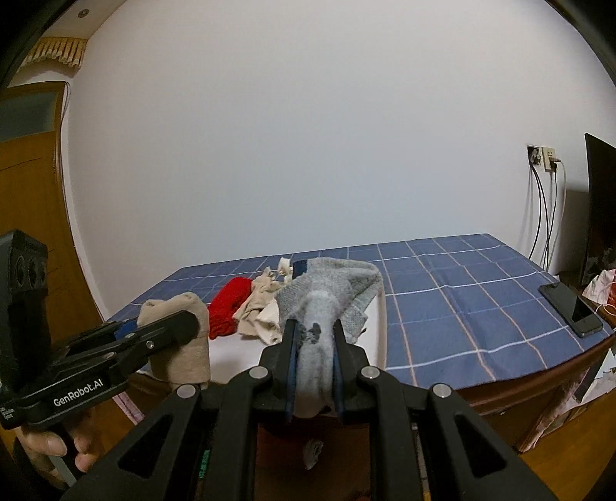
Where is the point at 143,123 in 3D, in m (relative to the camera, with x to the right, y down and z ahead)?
(-0.709, -0.590, 0.676)

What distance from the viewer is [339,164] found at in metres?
0.672

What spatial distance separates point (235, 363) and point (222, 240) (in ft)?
1.982

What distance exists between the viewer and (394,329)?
31.8cm

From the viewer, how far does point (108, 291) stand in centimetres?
107.3

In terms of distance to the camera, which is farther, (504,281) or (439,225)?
(439,225)

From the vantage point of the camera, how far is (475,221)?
2.170ft

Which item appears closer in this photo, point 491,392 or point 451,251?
point 491,392

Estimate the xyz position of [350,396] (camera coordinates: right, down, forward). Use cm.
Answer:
(1.3, 4.3, 6.9)

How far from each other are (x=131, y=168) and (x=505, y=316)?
1297 mm

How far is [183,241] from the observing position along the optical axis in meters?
0.856

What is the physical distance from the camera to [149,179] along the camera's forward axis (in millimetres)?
774

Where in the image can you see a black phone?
[574, 308]

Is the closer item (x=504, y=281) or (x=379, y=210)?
(x=504, y=281)

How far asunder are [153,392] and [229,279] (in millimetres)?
426

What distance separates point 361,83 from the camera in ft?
1.838

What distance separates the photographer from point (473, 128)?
552 millimetres

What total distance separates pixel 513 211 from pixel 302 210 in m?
0.773
